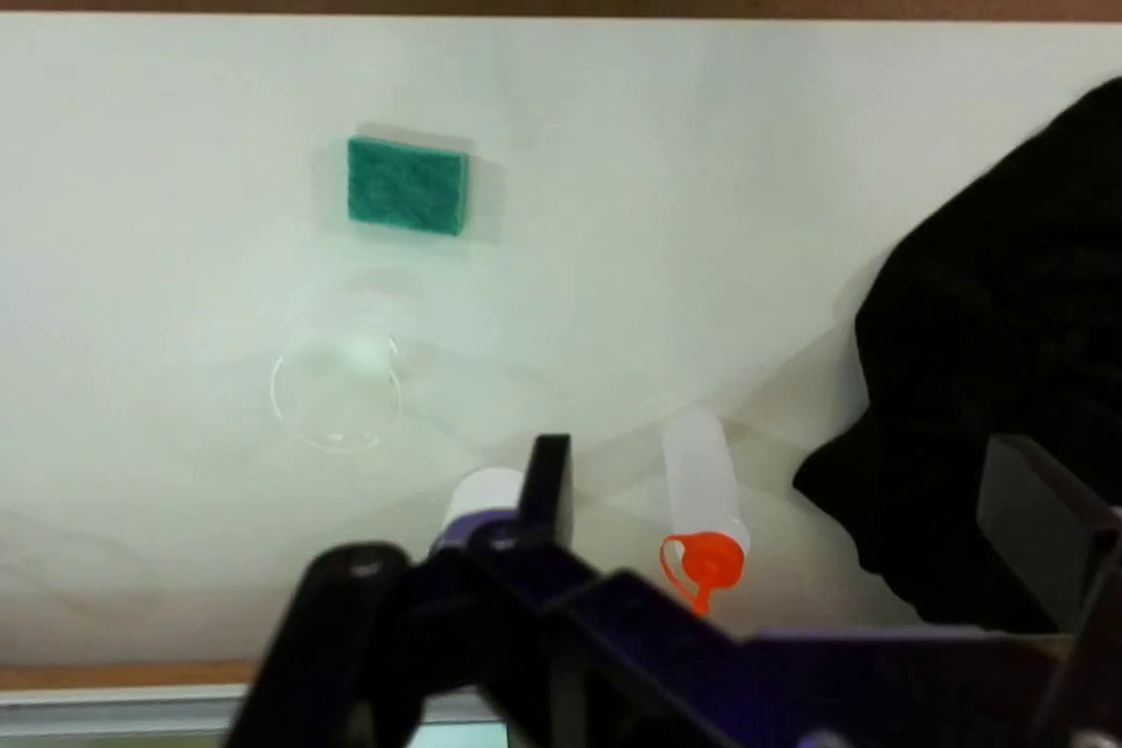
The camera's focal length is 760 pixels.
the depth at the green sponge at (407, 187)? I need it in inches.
22.0 inches
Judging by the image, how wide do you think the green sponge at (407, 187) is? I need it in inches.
2.4 inches
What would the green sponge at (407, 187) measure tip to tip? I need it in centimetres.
8.8 centimetres
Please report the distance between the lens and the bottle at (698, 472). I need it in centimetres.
56.7 centimetres
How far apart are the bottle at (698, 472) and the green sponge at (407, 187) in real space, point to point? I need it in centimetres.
30.0 centimetres
